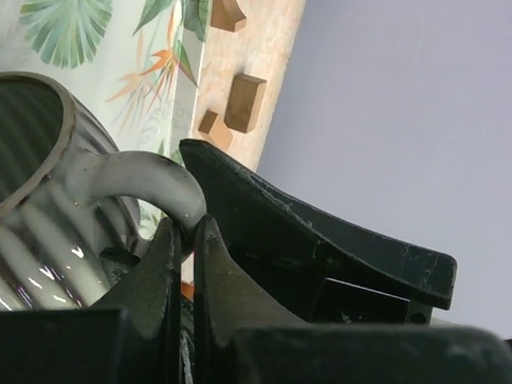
<question>Would you need to subtract from the mug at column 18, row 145's x-coordinate to reach the centre's x?</question>
<answer>No</answer>
<question>Which of the gripper's sides, right or left, faces the mug from the wrist camera's view?</question>
<answer>Left</answer>
